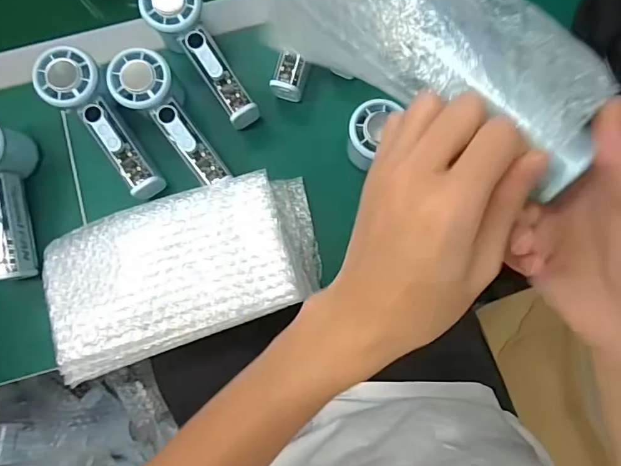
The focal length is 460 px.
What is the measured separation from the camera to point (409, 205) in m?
0.197

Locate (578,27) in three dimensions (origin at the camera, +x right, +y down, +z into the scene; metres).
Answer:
(0.285, -0.217, 0.462)

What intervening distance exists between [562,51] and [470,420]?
35.4 centimetres

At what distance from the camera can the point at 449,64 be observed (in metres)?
0.218

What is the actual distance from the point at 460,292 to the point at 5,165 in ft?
1.432

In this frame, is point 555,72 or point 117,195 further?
point 117,195

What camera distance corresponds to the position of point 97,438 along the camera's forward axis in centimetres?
73.4

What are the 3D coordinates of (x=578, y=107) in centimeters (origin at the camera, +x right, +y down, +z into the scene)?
(12.6, -5.9, 20.5)

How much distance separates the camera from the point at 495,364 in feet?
2.678

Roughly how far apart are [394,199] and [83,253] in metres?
0.331

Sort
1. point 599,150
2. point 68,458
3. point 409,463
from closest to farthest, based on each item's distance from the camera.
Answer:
point 599,150, point 409,463, point 68,458

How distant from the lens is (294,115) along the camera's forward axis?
492 millimetres

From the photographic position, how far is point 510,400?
2.637ft

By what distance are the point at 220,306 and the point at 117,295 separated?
0.092 m

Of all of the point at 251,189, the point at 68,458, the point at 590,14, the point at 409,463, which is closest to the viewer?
the point at 409,463

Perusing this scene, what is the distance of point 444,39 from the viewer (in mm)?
217

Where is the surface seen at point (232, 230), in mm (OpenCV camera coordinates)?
(-71, -2, 426)

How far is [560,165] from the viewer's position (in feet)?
0.680

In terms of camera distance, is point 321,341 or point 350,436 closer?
point 321,341

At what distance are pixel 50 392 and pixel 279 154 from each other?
525 millimetres

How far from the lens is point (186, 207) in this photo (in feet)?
1.389

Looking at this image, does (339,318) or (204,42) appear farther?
(204,42)

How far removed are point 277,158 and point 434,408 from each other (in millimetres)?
306
